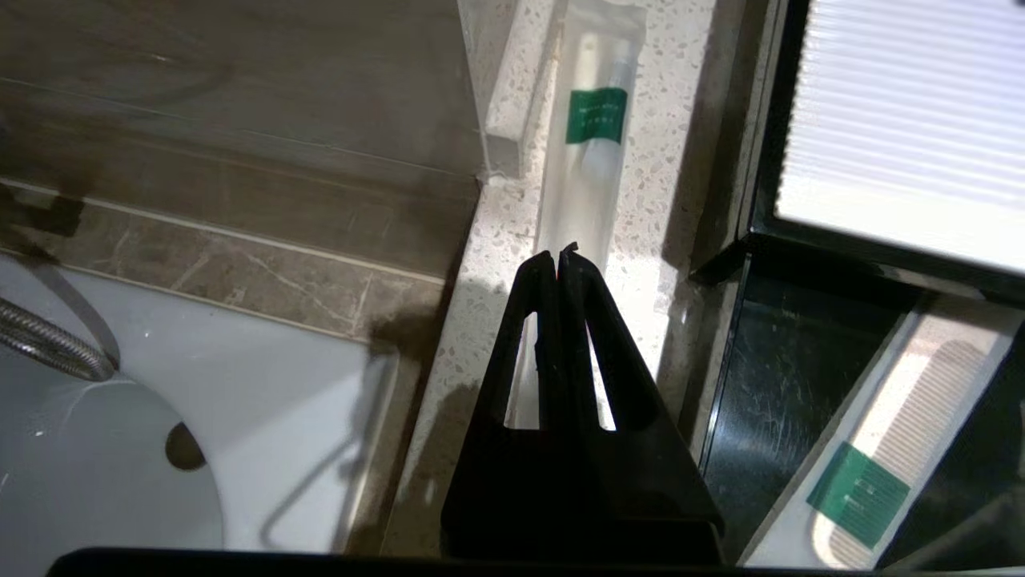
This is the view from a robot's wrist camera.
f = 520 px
The green label near x=596, y=105 is roughly one inch across.
In camera coordinates, the green label near x=596, y=105 has a depth of ten inches.
